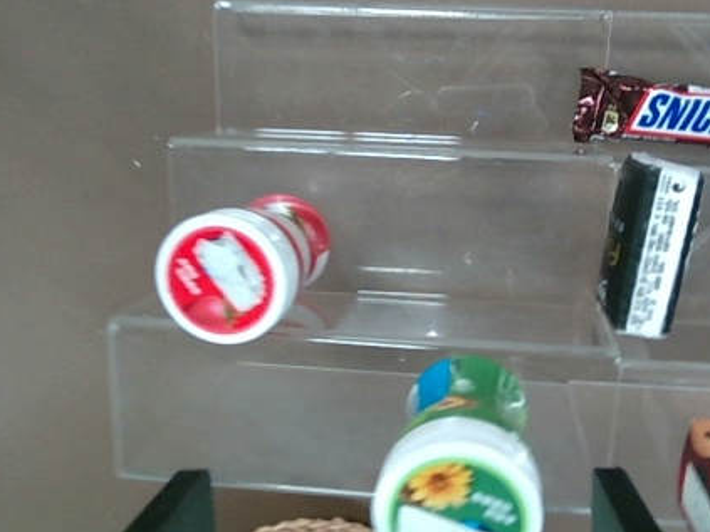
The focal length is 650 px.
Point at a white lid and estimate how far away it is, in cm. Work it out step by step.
Location: (227, 269)
Endpoints: (159, 299), (295, 254)
Apparent span = sqrt((295 - 159)**2 + (299 - 254)**2) = 143 px
Real span ~ 5.8 cm
Distance = focal length * real span / apparent span = 650 * 5.8 / 143 = 26.4 cm
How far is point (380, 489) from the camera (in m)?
0.207
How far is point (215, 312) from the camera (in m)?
0.264
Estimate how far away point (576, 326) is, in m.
0.398
